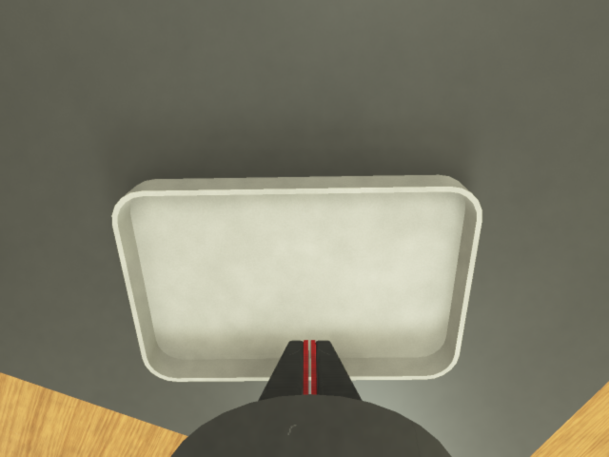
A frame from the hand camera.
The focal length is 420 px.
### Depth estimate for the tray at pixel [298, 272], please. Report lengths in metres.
0.248

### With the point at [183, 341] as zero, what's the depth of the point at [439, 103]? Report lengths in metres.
-0.059

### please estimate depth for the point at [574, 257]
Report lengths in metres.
0.246

